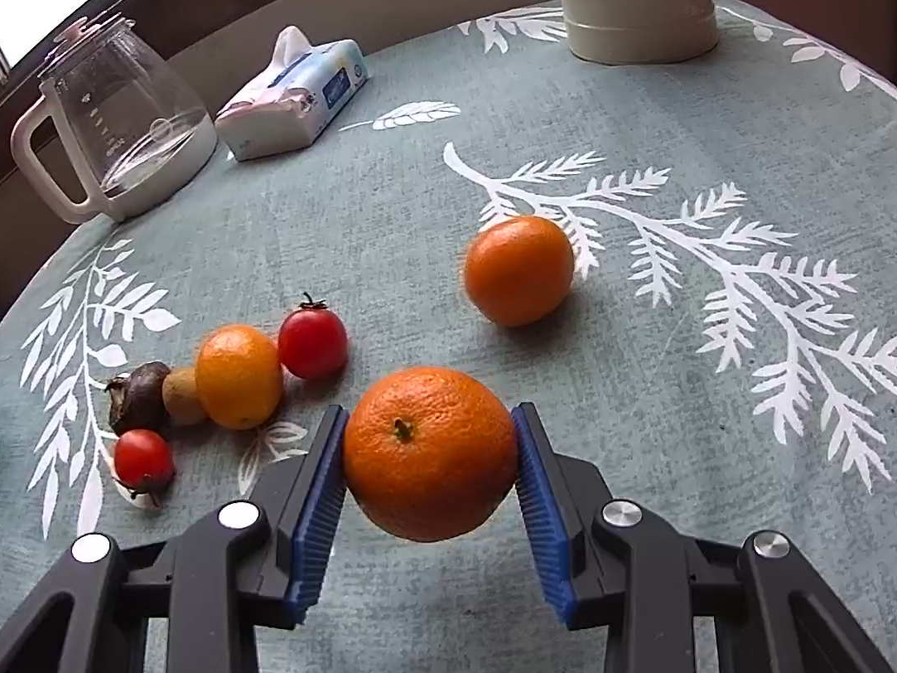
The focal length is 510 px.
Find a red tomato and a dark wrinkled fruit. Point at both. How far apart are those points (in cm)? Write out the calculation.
Red tomato: at (312, 336), depth ≈ 19.7 cm
Dark wrinkled fruit: at (137, 393), depth ≈ 20.0 cm
Offset across the image ≈ 9.0 cm
Depth offset = 20.0 − 19.7 = 0.3 cm
Distance = √(offset across the image² + depth offset²) = √(9.0² + 0.3²) = 9.0 cm
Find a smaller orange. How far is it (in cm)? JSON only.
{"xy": [238, 375], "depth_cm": 18.5}
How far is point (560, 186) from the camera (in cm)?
23.9
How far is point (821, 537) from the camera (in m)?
0.094
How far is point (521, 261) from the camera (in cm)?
17.3
